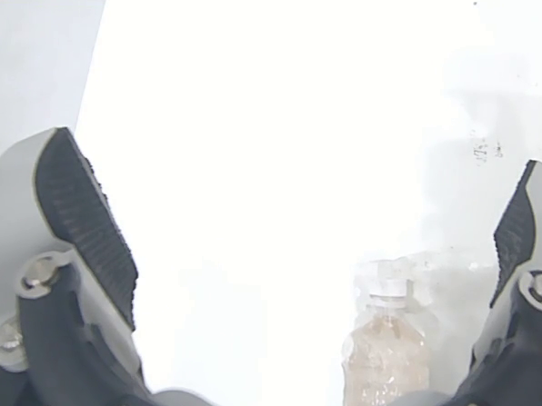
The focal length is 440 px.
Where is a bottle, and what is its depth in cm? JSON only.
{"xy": [386, 354], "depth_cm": 32.1}
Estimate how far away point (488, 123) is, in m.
0.381
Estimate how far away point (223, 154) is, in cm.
41.5
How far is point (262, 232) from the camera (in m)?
0.392
